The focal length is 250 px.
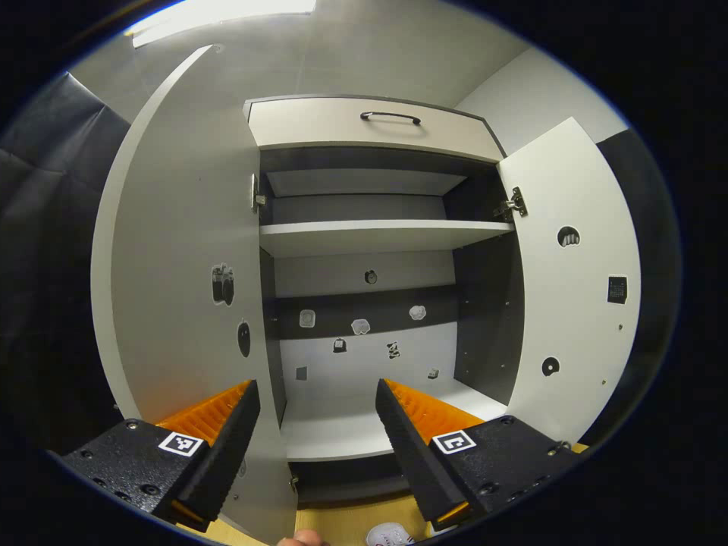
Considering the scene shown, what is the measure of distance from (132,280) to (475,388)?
66.9cm

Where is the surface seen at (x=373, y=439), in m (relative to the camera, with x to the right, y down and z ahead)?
(0.038, 0.356, 0.360)

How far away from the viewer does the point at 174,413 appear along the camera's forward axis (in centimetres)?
7.2

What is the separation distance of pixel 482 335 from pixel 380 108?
588 mm

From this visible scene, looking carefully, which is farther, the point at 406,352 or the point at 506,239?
the point at 406,352

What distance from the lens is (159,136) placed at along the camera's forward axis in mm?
75

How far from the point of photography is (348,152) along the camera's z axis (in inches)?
14.65

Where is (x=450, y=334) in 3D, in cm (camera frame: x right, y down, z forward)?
(23.9, 18.5, 61.1)

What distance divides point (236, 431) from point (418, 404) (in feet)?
0.293

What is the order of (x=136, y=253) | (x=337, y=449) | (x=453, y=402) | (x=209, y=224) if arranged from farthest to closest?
(x=453, y=402)
(x=337, y=449)
(x=209, y=224)
(x=136, y=253)

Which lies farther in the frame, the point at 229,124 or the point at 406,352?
the point at 406,352

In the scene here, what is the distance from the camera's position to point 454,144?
38.2 cm

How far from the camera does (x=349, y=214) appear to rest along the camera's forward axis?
1.916 feet

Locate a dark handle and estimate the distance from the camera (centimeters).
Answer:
(390, 116), 37.0 centimeters

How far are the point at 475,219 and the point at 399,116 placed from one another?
0.305 meters

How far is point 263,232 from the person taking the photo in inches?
12.83

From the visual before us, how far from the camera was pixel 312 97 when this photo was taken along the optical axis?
35.5 centimetres

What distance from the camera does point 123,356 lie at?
0.053 metres
